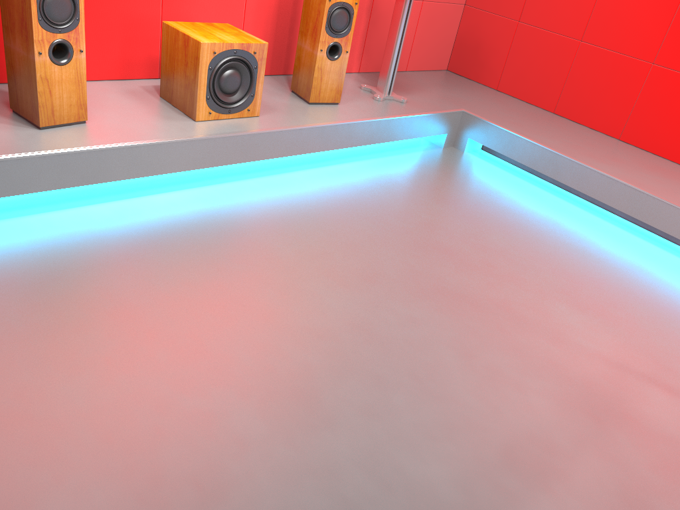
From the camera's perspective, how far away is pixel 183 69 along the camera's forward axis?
106 inches

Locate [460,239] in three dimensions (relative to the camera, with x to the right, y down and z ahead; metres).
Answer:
(0.57, -0.07, 2.76)

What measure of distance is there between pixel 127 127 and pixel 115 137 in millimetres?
134

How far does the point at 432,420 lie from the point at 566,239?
1642 millimetres

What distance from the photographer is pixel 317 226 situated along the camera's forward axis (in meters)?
2.60

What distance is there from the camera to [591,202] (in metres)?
3.51

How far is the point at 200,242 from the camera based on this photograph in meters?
2.31

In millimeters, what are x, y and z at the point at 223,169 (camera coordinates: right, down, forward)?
(-579, -424, 2927)

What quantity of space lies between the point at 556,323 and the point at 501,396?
57 centimetres

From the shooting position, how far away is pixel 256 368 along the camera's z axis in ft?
5.79

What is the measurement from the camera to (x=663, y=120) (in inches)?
145

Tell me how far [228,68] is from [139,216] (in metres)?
0.83

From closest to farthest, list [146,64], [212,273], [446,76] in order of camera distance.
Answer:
[212,273] < [146,64] < [446,76]

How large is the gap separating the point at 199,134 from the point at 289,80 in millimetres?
1210

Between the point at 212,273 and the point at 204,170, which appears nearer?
the point at 212,273

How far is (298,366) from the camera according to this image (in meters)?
1.81

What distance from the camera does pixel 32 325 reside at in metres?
1.75

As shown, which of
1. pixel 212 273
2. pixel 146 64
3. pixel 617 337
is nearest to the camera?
pixel 212 273

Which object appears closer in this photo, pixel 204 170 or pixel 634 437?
pixel 634 437

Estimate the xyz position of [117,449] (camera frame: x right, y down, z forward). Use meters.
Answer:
(-0.54, 0.47, 1.43)

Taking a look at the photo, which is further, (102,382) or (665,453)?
(665,453)

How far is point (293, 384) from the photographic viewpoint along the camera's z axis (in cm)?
174

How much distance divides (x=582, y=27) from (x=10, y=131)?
3471mm
